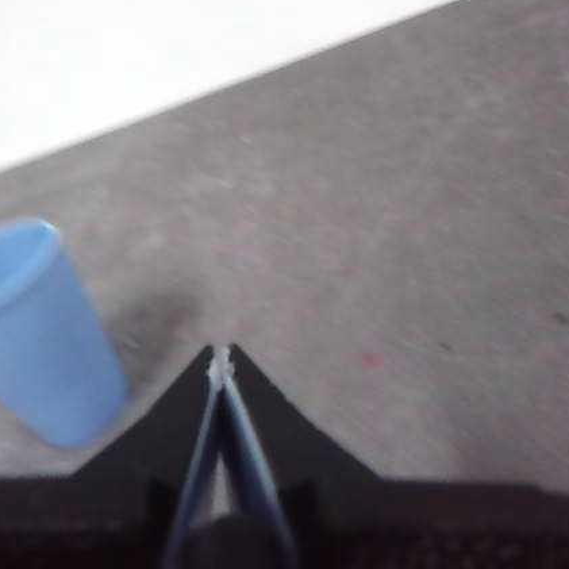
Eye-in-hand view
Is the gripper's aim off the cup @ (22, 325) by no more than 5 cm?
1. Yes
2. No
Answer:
2
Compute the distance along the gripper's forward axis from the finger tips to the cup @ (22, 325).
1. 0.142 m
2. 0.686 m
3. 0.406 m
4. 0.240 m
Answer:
1
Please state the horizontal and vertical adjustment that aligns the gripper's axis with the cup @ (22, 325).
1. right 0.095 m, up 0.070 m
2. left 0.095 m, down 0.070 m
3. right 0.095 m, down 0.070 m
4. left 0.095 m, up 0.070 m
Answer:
2
